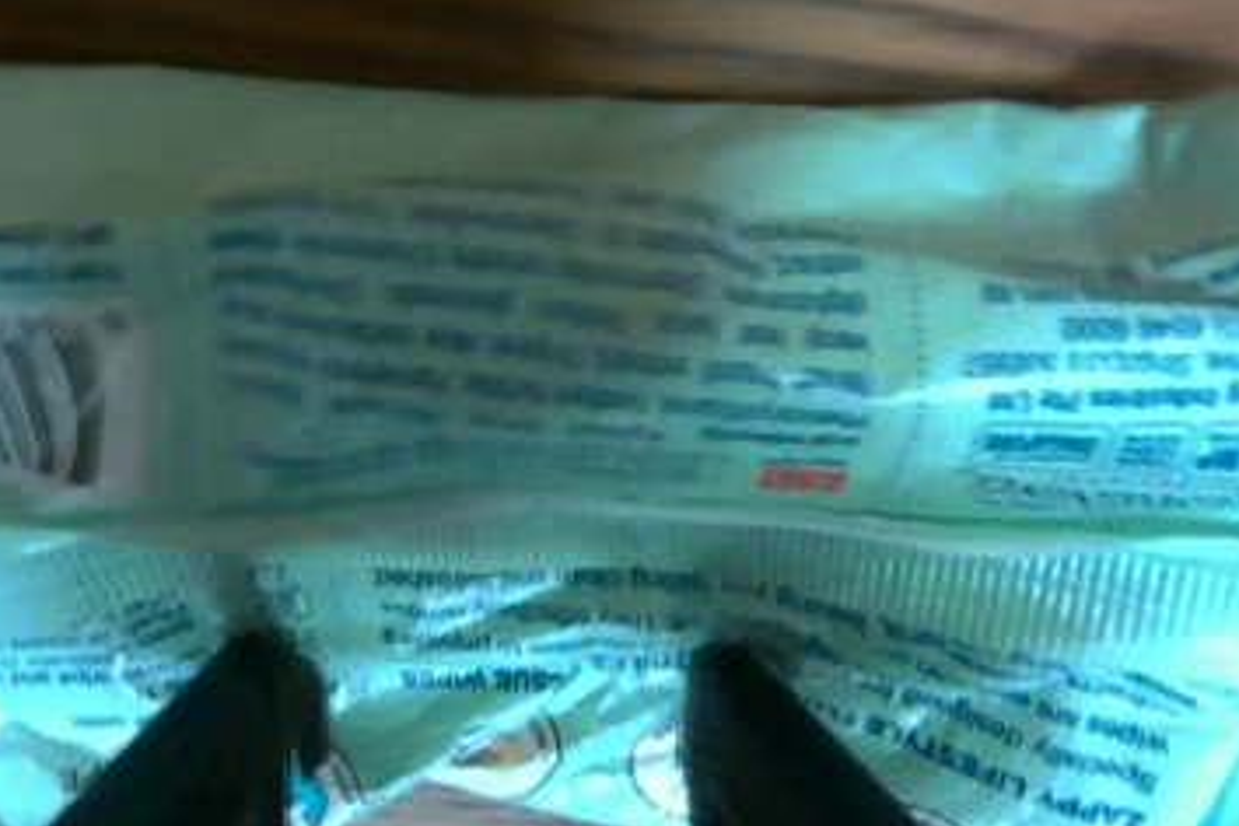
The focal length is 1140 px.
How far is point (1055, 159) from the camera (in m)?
0.089
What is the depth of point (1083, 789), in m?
0.091
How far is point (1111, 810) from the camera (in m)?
0.091
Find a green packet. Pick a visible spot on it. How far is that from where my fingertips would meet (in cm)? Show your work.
Where the fingertips would meet: at (512, 698), depth ≈ 9.5 cm
Green packet: at (519, 390), depth ≈ 8.6 cm
Ahead = object depth − fingertip depth = 8.6 − 9.5 = -0.9 cm
Right of the fingertips ≈ 0.1 cm
Down from the fingertips ≈ -2.7 cm
Total distance = √(ahead² + right² + down²) = √((-0.9)² + 0.1² + (-2.7)²) = 2.8 cm
